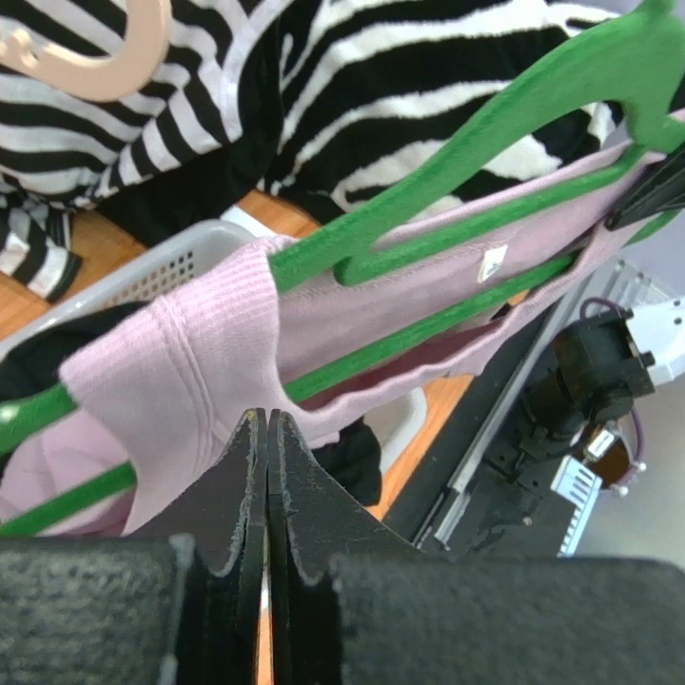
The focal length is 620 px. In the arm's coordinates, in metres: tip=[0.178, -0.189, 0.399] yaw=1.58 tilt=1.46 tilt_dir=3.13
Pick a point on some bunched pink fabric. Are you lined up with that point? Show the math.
Bunched pink fabric: at (197, 371)
Where the gripper would land if lowered straight down: (163, 646)
Error right in the picture ≈ -0.019 m (measured parallel to the ground, though from here the point appears right of the landing spot)
Error up in the picture ≈ 0.004 m
Picture right, in the arm's axes = (cos(yaw), sin(yaw)) = (cos(1.58), sin(1.58)) = (-0.009, 1.000)
Picture up, in the arm's axes = (-sin(yaw), cos(yaw)) = (-1.000, -0.009)
Move = error right * picture right + error up * picture up = -0.019 * (-0.009, 1.000) + 0.004 * (-1.000, -0.009) = (-0.004, -0.019) m
Target = tip + move = (0.178, -0.189) + (-0.004, -0.019) = (0.174, -0.208) m
Length of the move = sqrt((-0.004)^2 + (-0.019)^2) = 0.019 m
Lined up (within 0.02 m)? 0.019 < 0.02, so yes
